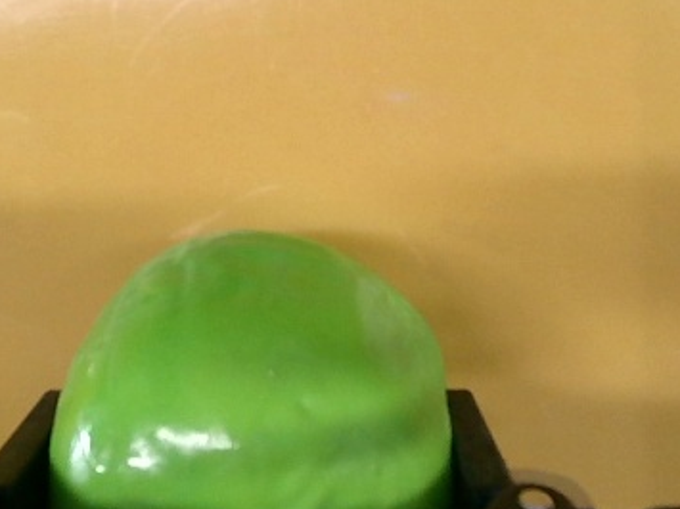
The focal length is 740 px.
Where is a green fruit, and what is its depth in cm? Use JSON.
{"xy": [251, 442], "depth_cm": 11.3}
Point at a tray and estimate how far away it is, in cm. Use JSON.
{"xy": [520, 20], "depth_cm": 16.4}
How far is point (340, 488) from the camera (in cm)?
11.3
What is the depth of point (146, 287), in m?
0.133
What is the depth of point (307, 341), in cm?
12.1
